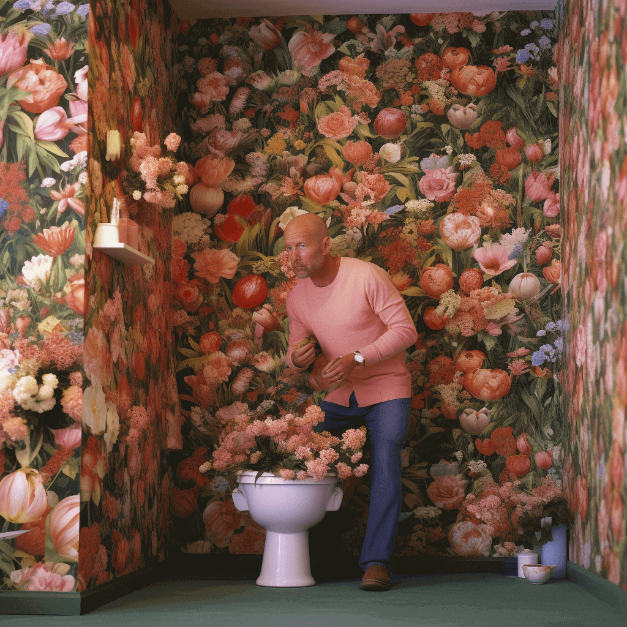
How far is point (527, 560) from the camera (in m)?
3.152
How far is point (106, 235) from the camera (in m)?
2.508
